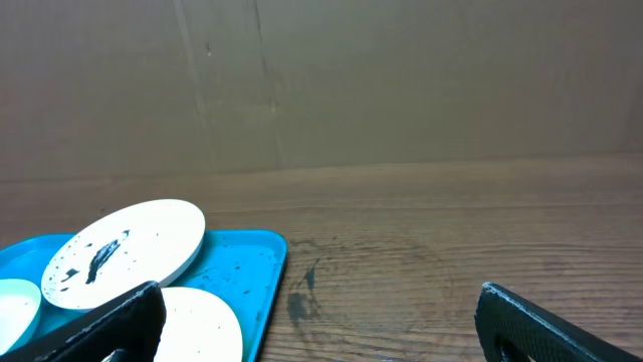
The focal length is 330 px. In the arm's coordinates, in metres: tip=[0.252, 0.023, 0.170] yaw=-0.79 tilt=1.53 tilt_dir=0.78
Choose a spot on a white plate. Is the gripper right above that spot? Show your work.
White plate: pixel (137, 246)
Going straight down, the gripper lands: below the picture
Gap right in the picture ≈ -0.259 m
Gap up in the picture ≈ 0.271 m
Picture right, in the arm's axes = (cos(yaw), sin(yaw)) = (cos(-0.79), sin(-0.79)) = (0.704, -0.710)
Picture up, in the arm's axes = (-sin(yaw), cos(yaw)) = (0.710, 0.704)
Move = gap right × picture right + gap up × picture up = -0.259 × (0.704, -0.710) + 0.271 × (0.710, 0.704) = (0.010, 0.375) m
Target = tip + move = (0.252, 0.023) + (0.010, 0.375) = (0.262, 0.398) m
Distance to move = √(0.010² + 0.375²) = 0.375 m
Lined up (within 0.02 m)? 0.375 ≥ 0.02, so no
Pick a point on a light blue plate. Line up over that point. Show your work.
Light blue plate: pixel (235, 269)
Going straight down, the gripper lands: below the picture
Gap right in the picture ≈ -0.118 m
Gap up in the picture ≈ 0.226 m
Picture right, in the arm's axes = (cos(yaw), sin(yaw)) = (cos(-0.79), sin(-0.79)) = (0.704, -0.710)
Picture up, in the arm's axes = (-sin(yaw), cos(yaw)) = (0.710, 0.704)
Move = gap right × picture right + gap up × picture up = -0.118 × (0.704, -0.710) + 0.226 × (0.710, 0.704) = (0.077, 0.243) m
Target = tip + move = (0.252, 0.023) + (0.077, 0.243) = (0.329, 0.266) m
Distance to move = √(0.077² + 0.243²) = 0.255 m
Already lined up (within 0.02 m)? 0.255 ≥ 0.02, so no
